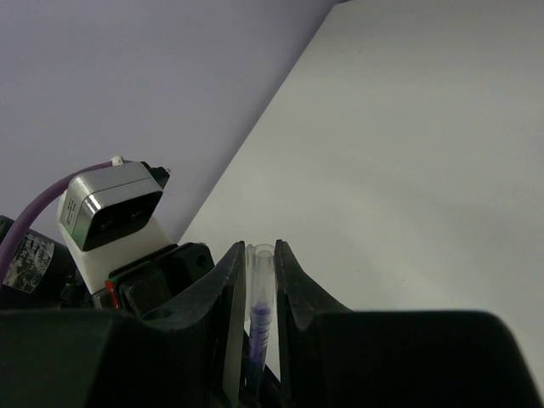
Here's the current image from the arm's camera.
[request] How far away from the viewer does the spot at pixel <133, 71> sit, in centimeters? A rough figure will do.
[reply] 59cm.
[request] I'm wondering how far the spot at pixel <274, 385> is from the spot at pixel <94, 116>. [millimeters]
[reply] 568mm.
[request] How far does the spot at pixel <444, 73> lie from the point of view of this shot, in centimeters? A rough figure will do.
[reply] 43cm.
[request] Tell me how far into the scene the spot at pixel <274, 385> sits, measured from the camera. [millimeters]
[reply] 191mm.
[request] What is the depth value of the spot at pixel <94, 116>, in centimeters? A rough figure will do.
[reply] 58cm.
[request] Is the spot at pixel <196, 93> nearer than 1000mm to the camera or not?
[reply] Yep.
